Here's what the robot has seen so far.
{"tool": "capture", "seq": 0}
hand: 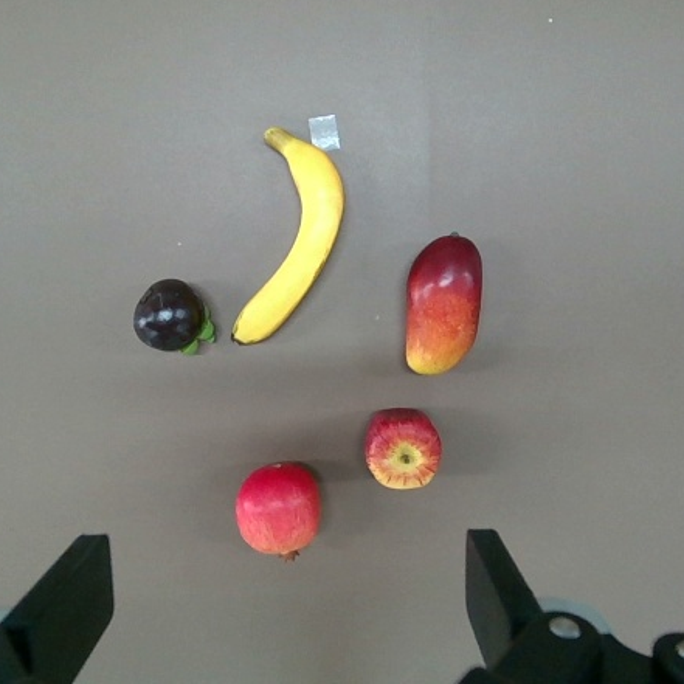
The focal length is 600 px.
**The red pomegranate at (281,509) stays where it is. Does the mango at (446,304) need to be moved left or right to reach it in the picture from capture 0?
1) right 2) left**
2

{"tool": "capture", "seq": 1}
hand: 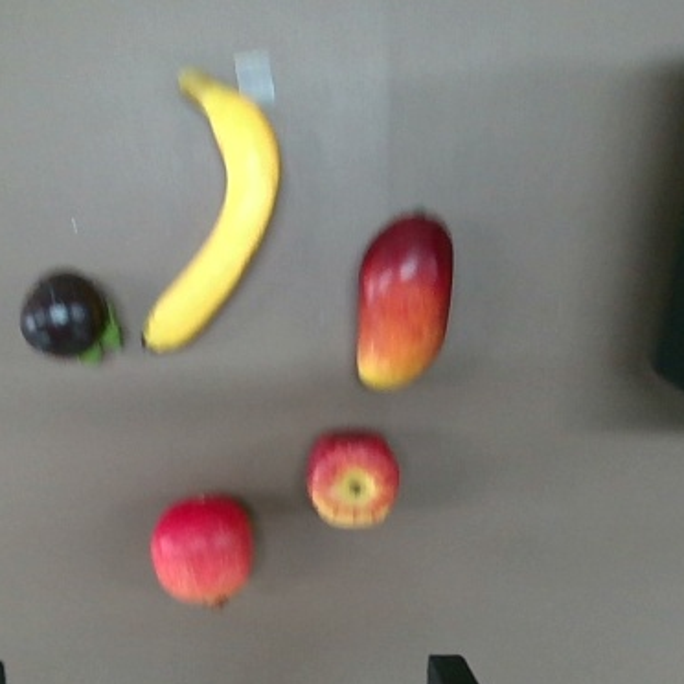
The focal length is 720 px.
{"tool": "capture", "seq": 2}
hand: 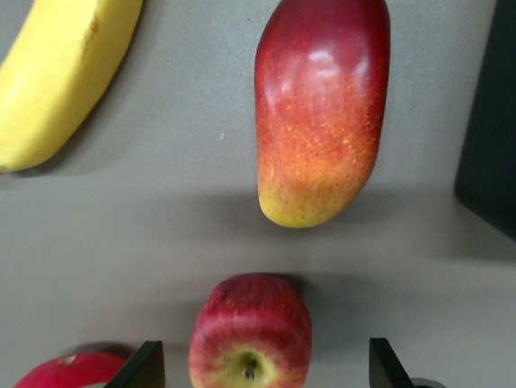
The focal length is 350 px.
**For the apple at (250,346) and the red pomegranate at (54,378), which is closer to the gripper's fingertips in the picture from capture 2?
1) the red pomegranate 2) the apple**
2

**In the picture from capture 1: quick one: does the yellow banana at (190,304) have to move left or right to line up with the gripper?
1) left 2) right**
2

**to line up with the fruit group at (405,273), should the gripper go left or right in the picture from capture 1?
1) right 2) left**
1

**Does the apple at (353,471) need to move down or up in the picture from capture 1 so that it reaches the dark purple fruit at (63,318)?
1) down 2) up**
2

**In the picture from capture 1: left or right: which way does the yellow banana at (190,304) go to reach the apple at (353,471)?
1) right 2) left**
1

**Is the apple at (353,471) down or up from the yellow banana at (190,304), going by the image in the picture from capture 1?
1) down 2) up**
1

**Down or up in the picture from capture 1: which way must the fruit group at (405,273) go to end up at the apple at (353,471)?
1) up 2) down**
2

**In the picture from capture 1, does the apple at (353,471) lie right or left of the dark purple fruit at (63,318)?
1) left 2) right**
2

